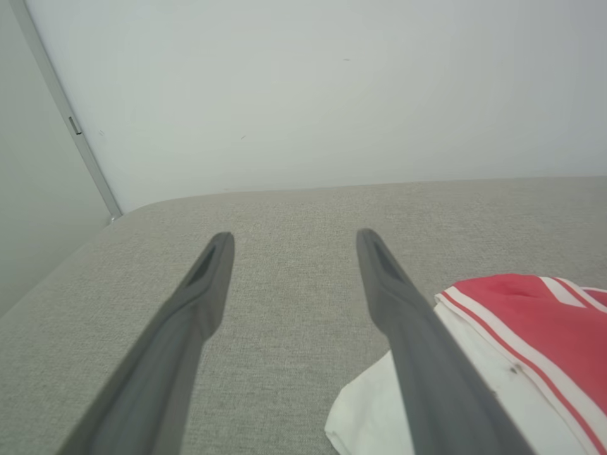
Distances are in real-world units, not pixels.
Input: dist the spot at [564, 316] to the spot at [228, 428]?
Output: 8.5 inches
Input: At what distance from the camera does the spot at [434, 64] appear?
Output: 20.0 inches
Input: Where along the depth axis is the spot at [497, 364], counting from the camera?
Output: 7.5 inches
Input: At what distance from the camera does the spot at [472, 55] appear?
Output: 19.4 inches
